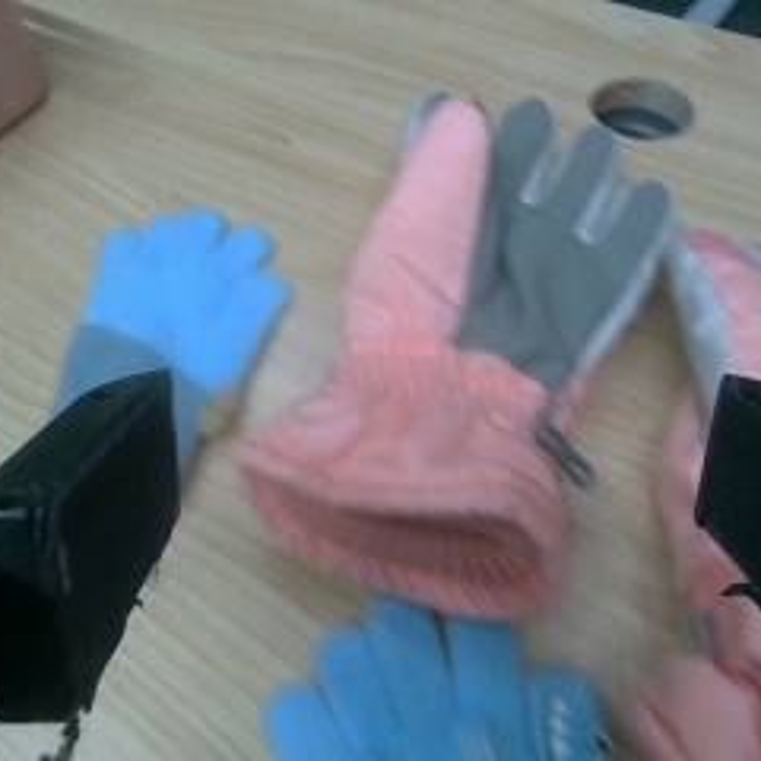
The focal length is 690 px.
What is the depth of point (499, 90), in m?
0.352
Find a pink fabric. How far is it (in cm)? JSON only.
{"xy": [401, 480], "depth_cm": 18.1}
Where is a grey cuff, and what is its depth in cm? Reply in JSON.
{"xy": [106, 356], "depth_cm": 25.6}
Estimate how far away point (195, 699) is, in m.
0.200
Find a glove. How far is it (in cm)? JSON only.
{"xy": [423, 692], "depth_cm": 19.1}
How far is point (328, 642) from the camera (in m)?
0.204
